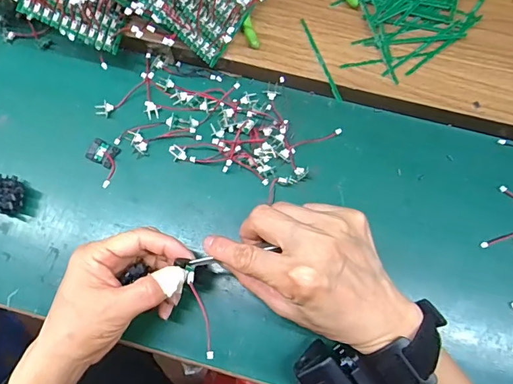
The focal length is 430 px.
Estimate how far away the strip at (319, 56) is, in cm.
37.8
